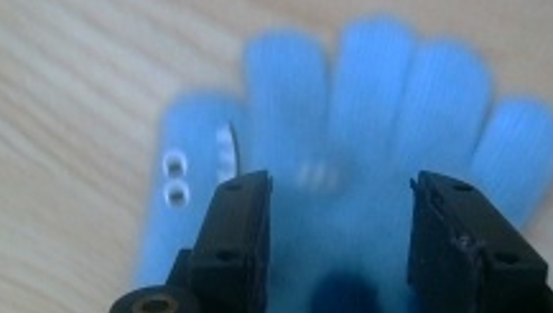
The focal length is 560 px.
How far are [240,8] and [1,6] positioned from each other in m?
0.064

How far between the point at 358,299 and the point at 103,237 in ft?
0.194

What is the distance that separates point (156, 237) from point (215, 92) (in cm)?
4.2

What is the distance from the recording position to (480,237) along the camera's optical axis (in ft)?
0.233

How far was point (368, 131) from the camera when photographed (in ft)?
0.400

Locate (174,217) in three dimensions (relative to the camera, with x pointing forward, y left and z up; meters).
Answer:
(0.113, 0.021, -0.013)

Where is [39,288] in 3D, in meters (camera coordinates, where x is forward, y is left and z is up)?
(0.116, 0.050, -0.028)

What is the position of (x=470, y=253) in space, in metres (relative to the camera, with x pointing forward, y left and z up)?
(0.070, -0.025, -0.013)

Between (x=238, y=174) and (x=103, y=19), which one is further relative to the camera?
(x=103, y=19)

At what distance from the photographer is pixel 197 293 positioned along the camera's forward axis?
0.069 metres

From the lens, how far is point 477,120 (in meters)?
0.124

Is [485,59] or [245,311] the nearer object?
[245,311]

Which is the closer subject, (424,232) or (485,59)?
(424,232)

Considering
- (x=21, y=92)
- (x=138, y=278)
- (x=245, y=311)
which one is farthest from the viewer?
(x=21, y=92)

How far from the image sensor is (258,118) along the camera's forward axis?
124mm

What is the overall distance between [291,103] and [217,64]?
2.7 centimetres

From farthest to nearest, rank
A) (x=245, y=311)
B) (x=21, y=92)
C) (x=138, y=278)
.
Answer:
(x=21, y=92) > (x=138, y=278) > (x=245, y=311)

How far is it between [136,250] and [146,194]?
0.013 meters

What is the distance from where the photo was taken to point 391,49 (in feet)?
0.438

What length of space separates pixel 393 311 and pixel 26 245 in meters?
0.080

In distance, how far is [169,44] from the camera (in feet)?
0.475

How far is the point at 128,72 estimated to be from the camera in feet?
0.462

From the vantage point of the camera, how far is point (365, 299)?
0.093m
